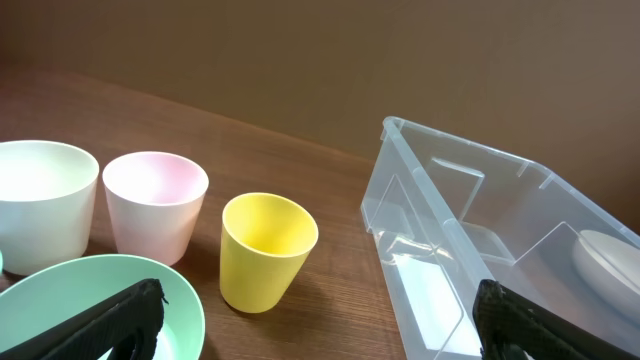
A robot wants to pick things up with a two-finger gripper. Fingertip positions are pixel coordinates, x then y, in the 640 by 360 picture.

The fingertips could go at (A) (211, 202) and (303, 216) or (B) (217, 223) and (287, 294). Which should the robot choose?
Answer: B

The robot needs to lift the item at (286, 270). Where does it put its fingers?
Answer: [[210, 233], [314, 263]]

